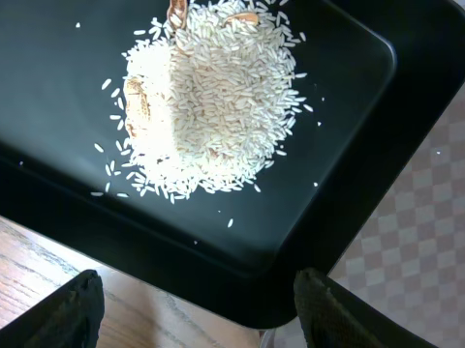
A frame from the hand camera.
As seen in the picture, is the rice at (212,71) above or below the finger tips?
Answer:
above
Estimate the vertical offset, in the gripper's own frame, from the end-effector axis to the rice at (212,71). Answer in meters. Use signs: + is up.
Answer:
0.047
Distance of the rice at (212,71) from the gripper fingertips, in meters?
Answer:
0.120
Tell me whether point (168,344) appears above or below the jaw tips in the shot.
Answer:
below
